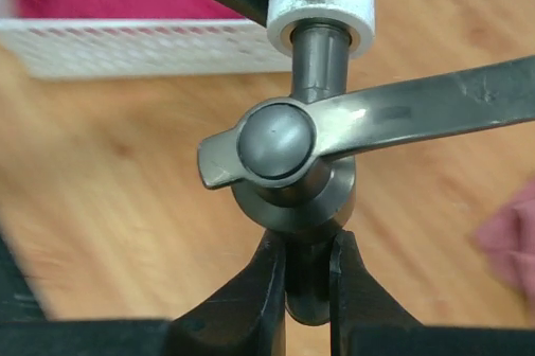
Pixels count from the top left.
> Give me the side offset to the stubby white fitting at (322, 0), measured from the fingertips. Use cm. Reply in plain English.
Just about 0.2 cm right.
> How far do I need to slide sideways to line up with the dark grey T-shaped tap at (387, 116) (cm)? Reply in plain English.
My estimate is 1.8 cm right.
> how much further does the gripper need to advance to be level with the stubby white fitting at (322, 0)
Use cm. Reply in plain English.
5.4 cm from the fingertips.
> What is the distance between the camera and the dark grey T-shaped tap at (387, 116) (cm)? Reply in plain English.
It's roughly 10.3 cm from the lens.
